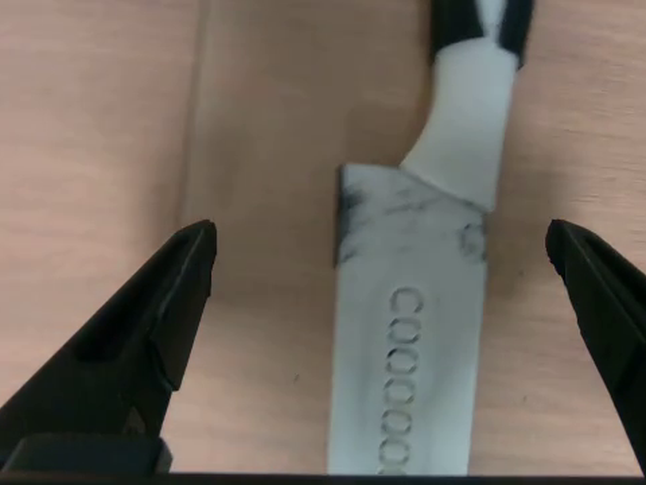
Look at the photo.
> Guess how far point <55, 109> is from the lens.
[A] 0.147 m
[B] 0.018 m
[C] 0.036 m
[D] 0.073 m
A
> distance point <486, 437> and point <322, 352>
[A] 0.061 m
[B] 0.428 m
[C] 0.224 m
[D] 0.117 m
A
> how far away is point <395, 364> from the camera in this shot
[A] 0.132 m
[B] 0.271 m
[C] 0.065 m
A
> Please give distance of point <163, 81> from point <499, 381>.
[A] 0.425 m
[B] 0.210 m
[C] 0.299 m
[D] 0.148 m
D
